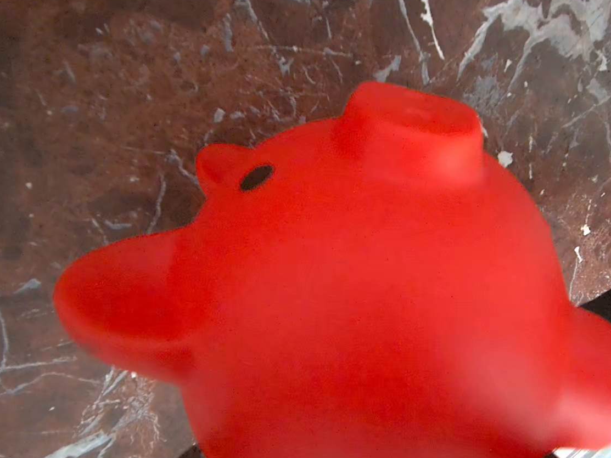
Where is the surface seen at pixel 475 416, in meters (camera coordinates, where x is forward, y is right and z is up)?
(0.064, 0.032, -0.033)

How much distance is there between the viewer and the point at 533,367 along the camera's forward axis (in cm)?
6.5

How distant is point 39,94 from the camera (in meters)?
0.121

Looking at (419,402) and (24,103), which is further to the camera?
(24,103)

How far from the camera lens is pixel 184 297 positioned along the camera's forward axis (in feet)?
0.272

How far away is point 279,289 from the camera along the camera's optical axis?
71mm

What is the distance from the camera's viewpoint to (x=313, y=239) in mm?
70

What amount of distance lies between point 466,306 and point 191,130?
0.342ft

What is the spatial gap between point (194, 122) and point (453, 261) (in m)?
0.099

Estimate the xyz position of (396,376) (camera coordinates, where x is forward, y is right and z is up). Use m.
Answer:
(0.065, 0.017, -0.026)

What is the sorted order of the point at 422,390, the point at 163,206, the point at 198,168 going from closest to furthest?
the point at 422,390 < the point at 198,168 < the point at 163,206

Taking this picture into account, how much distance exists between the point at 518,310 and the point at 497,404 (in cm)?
1.8

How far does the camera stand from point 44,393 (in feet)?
0.482

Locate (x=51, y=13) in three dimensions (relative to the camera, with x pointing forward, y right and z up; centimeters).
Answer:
(11.7, -6.7, 5.4)

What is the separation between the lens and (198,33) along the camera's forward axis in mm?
125

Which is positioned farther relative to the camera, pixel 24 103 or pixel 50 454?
pixel 50 454

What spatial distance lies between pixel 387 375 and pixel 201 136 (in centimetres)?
10.0

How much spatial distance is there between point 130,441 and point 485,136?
196mm

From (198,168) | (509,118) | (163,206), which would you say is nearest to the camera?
(198,168)

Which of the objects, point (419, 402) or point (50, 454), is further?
point (50, 454)

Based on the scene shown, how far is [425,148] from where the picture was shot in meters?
0.069

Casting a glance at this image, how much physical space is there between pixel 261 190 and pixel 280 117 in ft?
0.212

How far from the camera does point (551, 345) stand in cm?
6.7
